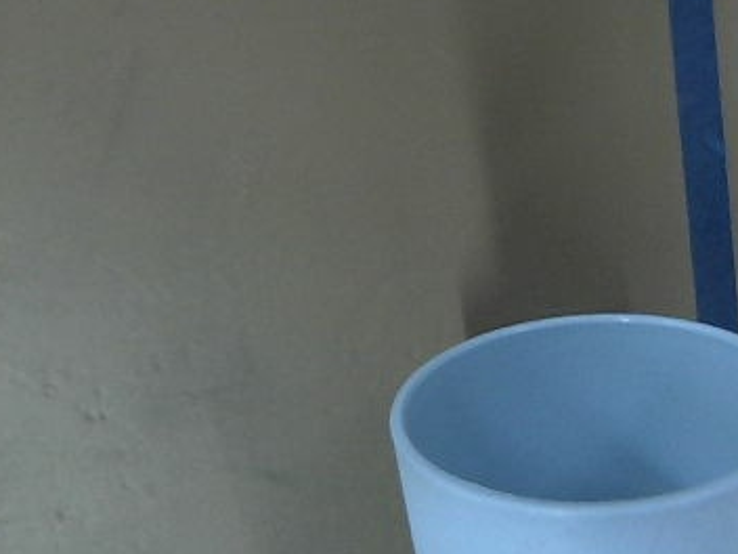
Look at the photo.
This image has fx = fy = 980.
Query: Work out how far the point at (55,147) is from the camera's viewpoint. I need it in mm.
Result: 217
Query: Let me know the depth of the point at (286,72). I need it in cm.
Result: 21.2
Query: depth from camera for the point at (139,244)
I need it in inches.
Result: 8.7
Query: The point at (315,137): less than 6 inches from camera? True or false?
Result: false
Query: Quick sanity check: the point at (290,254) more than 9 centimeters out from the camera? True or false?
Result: true
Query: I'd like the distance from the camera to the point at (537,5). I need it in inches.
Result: 8.2
